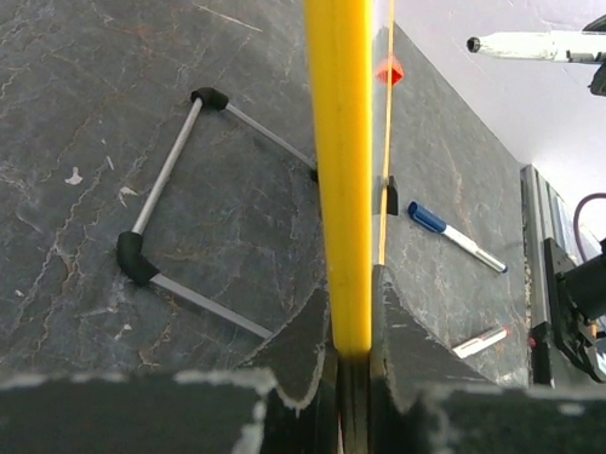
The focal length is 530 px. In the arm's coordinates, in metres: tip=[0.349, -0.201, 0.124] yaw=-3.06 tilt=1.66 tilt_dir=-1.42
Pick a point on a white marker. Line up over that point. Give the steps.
White marker: at (556, 46)
Where the gripper would land: (169, 419)
Error right in the picture ≈ 0.026 m
Error up in the picture ≈ 0.065 m
Picture right, in the arm's axes = (cos(yaw), sin(yaw)) = (cos(-3.06), sin(-3.06)) = (-0.997, -0.082)
Picture up, in the arm's axes = (-sin(yaw), cos(yaw)) = (0.082, -0.997)
Move = error right * picture right + error up * picture up = 0.026 * (-0.997, -0.082) + 0.065 * (0.082, -0.997) = (-0.021, -0.067) m
New position = tip + move = (0.349, -0.201) + (-0.021, -0.067) = (0.328, -0.268) m
Distance to move = sqrt((-0.021)^2 + (-0.067)^2) = 0.070 m
Lined up before the move (within 0.02 m)? 0.070 >= 0.02, so no
